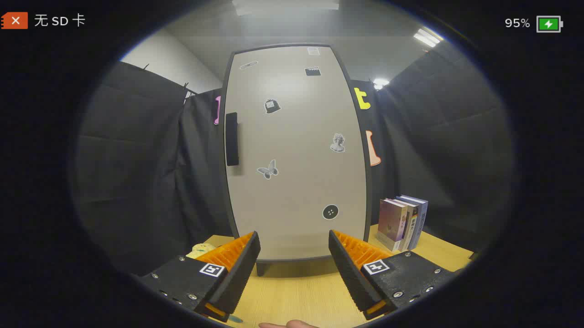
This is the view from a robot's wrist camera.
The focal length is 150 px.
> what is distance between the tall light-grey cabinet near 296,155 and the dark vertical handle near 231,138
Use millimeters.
157 millimeters
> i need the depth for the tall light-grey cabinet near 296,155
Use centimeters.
34.2 centimeters
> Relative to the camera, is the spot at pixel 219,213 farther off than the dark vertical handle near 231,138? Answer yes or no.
yes
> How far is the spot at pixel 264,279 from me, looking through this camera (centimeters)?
33.9 centimeters
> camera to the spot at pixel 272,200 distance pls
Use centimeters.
34.2 centimeters
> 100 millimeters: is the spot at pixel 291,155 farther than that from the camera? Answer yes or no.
yes
